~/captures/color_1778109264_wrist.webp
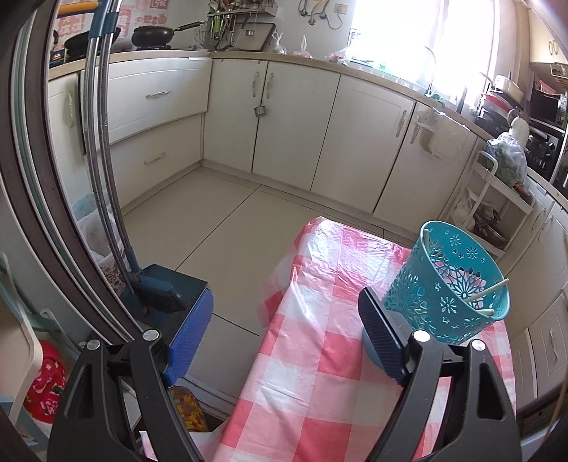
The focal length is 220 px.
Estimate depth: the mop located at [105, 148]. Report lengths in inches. Around 10.2 inches.
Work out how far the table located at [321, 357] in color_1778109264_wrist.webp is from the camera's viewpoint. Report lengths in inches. Around 8.8 inches.
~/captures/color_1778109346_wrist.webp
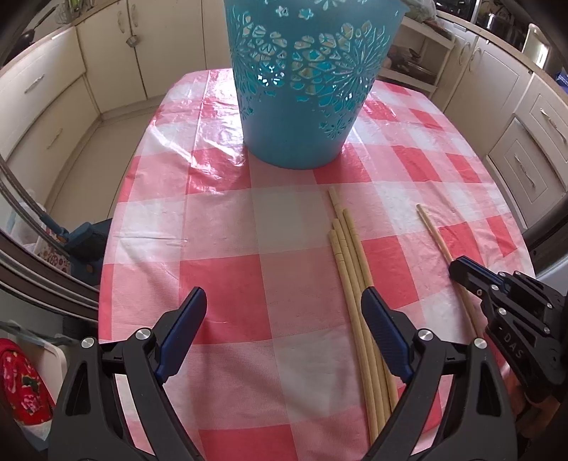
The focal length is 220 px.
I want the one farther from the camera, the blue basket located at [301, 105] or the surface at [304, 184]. The surface at [304, 184].
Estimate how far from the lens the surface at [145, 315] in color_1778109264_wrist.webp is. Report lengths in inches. Around 20.6 inches.
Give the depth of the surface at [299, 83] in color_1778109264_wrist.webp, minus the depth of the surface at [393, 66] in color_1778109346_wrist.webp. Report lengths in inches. 9.4 inches.
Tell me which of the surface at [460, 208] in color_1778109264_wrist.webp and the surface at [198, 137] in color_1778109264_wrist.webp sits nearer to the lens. The surface at [460, 208] in color_1778109264_wrist.webp.
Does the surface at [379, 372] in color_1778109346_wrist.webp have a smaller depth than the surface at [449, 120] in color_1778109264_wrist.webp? Yes.
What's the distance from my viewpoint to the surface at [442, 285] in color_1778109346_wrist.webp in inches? Around 5.5 inches.
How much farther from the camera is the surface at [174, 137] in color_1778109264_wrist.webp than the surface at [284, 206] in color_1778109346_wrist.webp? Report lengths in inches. 33.2 inches.
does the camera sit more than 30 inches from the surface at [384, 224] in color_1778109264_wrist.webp Yes.
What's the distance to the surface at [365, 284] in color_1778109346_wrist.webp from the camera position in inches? Around 5.4 inches.
